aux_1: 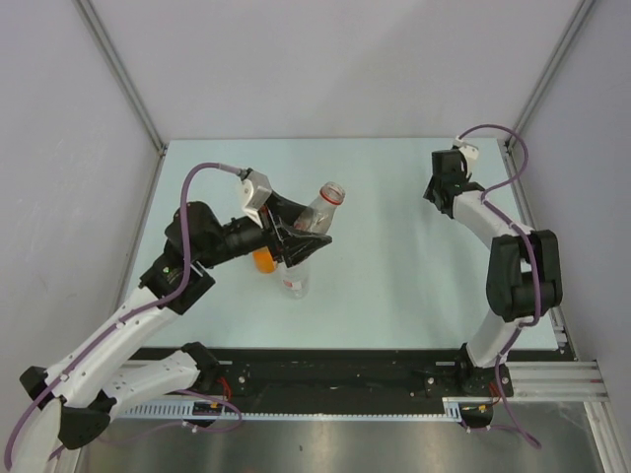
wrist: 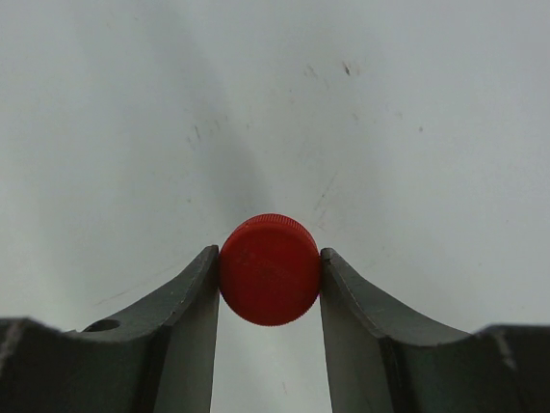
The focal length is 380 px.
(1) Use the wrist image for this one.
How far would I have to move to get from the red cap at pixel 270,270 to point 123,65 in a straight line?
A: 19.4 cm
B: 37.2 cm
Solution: A
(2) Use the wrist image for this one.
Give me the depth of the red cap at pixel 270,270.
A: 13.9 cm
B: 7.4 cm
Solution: A
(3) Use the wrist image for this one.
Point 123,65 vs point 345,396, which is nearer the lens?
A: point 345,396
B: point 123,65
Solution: A
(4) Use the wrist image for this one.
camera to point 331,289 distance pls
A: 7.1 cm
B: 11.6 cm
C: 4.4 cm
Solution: B
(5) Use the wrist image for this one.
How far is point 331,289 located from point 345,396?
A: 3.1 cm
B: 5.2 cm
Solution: A
